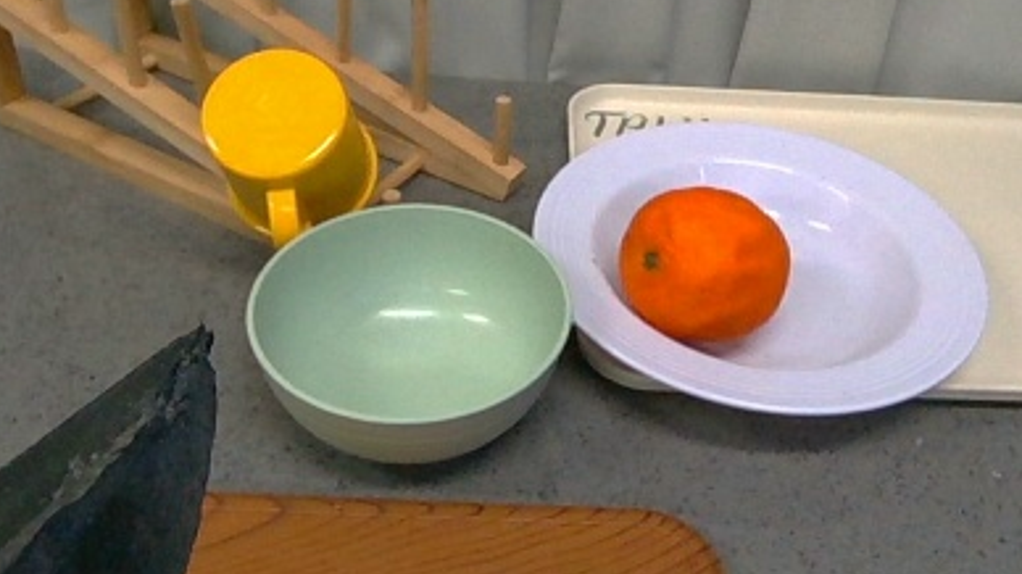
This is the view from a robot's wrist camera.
Would the orange make it through a 5.3 cm-wide passage? True or false?
Answer:
false
distance the orange at 701,254 and the plate at 878,319
I need it in cm.
Answer:
12.4 cm
What's the distance from my viewpoint to the plate? I need it in cm.
Answer:
54.3 cm
